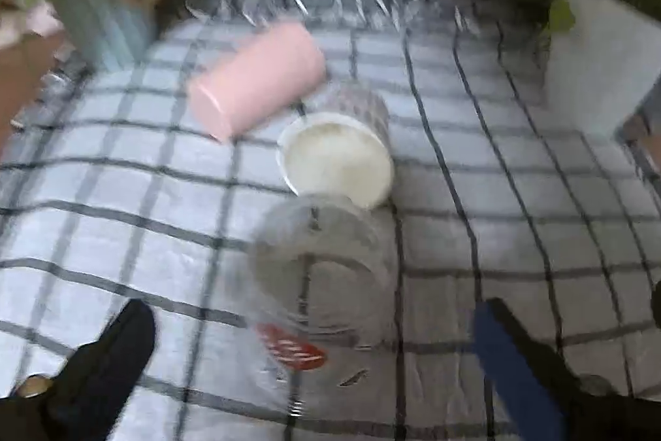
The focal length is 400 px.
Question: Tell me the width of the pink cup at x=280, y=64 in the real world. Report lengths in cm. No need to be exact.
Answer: 6 cm

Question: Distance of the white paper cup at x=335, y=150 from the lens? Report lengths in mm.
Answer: 254 mm

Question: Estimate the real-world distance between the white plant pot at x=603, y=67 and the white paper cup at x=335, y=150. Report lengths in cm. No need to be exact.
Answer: 29 cm

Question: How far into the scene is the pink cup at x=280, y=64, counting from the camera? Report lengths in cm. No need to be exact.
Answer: 32 cm

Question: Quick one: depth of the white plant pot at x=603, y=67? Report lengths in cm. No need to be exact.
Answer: 31 cm

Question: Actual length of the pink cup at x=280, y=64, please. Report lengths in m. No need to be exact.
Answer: 0.12 m

